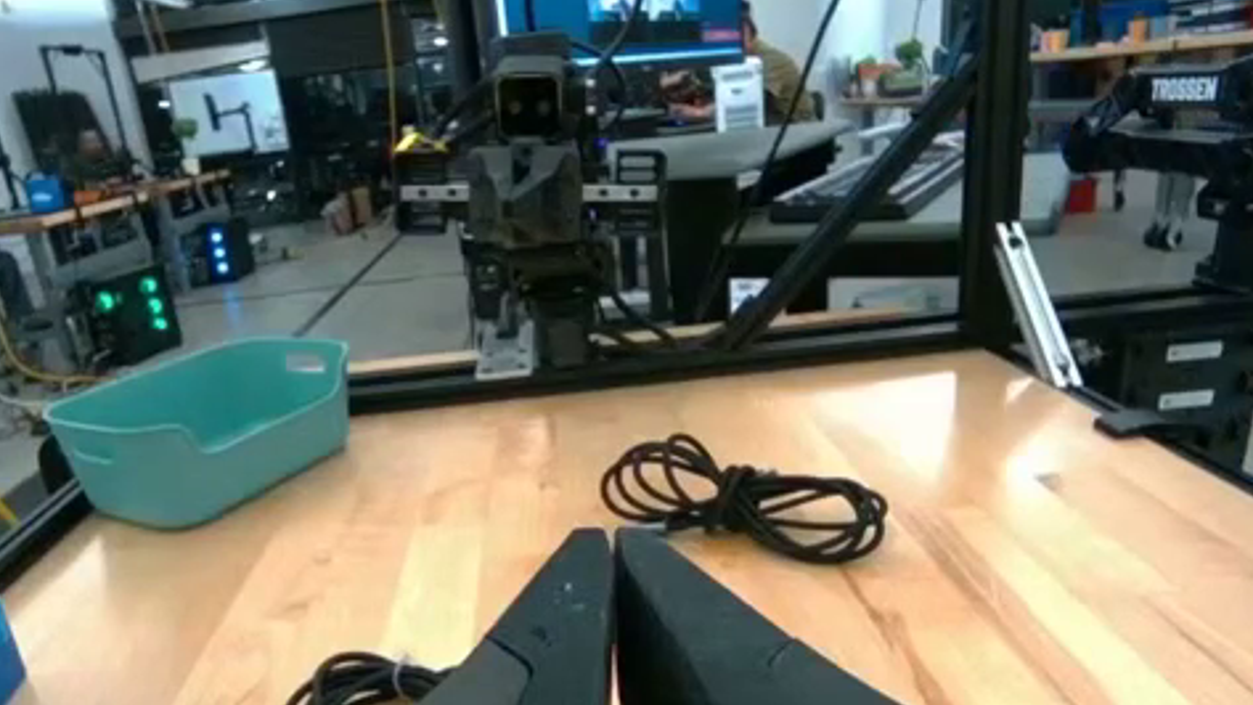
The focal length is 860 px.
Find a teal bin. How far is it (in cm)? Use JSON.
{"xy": [186, 435], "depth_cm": 55.0}
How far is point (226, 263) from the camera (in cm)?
551.8
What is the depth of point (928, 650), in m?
0.367
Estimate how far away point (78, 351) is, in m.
4.437
